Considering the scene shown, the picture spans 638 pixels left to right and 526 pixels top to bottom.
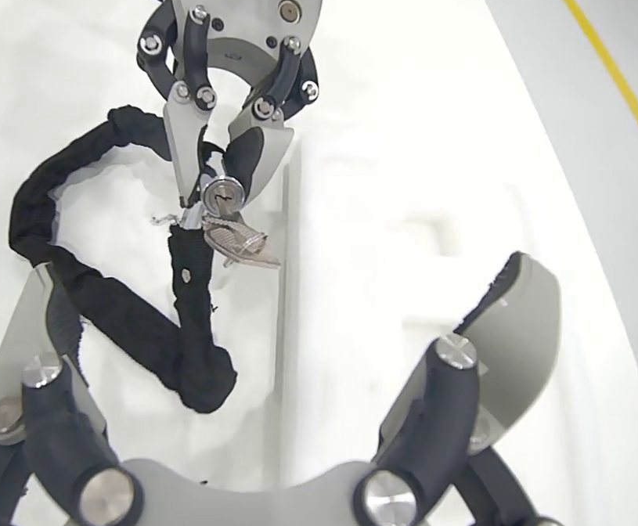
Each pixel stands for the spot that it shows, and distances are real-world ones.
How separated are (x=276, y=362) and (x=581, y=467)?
215mm

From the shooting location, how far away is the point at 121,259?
25.6cm

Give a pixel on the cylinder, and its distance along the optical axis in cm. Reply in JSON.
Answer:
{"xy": [221, 195], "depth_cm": 15.5}

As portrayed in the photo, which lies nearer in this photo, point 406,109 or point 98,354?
point 98,354

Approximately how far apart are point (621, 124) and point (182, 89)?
75.84 inches

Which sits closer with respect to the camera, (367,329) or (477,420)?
(477,420)

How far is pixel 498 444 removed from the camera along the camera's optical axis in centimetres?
25.8

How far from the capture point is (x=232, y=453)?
0.241 meters

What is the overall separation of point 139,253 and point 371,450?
0.669ft

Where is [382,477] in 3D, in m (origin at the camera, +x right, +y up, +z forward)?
(0.010, -0.035, 0.063)

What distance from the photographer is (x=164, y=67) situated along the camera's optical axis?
0.503 feet

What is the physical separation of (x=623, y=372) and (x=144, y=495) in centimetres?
39.7

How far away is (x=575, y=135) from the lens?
1.430 metres

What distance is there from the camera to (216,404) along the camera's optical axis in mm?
238

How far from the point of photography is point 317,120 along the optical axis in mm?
340

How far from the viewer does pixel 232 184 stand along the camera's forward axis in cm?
15.6

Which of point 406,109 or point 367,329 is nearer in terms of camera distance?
point 367,329

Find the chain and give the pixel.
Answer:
(41, 227)

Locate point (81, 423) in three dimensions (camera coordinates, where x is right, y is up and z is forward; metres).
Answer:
(-0.047, -0.032, 0.068)
